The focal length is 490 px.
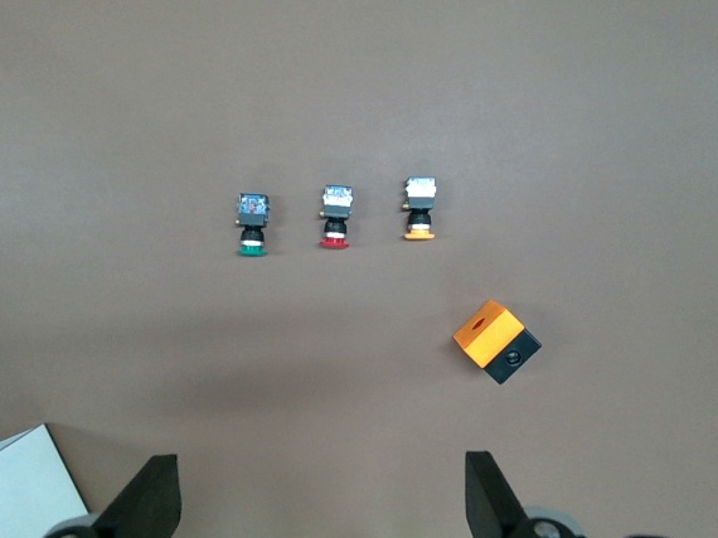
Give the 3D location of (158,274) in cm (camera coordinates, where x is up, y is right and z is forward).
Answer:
(-0.7, -27.2, 65.6)

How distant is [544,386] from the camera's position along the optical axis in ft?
2.204

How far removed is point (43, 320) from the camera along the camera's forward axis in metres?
0.663

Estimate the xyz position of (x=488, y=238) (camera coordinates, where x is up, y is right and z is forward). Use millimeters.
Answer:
(40, 171, 650)

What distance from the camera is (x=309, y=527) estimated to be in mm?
698

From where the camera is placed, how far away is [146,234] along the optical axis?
651 mm

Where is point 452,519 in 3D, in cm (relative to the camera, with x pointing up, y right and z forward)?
(-36.5, 13.7, 69.6)

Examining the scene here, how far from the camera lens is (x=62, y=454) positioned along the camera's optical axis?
0.683m

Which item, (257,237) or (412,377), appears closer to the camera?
(257,237)

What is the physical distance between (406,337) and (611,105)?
0.401m

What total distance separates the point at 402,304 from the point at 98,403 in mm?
450

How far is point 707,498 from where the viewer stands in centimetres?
68.9

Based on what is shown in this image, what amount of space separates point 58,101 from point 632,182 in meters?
0.758

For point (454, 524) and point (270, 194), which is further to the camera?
point (454, 524)

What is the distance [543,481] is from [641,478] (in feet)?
0.461

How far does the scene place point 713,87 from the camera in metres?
0.628

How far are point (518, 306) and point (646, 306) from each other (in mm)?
175

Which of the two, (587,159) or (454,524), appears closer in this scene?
(587,159)

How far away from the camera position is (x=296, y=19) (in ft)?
2.038

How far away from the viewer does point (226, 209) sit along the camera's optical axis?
64.8 centimetres

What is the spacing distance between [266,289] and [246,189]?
135 millimetres
